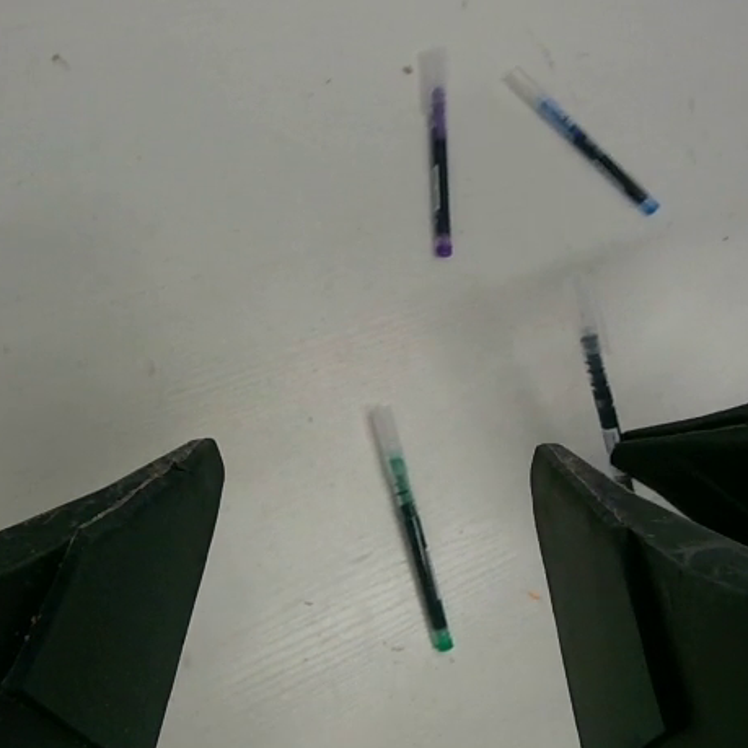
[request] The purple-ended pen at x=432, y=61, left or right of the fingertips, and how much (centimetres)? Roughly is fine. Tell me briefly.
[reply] Around 3 centimeters to the right.
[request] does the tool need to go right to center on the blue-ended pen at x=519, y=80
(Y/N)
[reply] Y.
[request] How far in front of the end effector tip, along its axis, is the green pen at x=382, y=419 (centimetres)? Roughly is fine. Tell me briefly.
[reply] 14 centimeters.
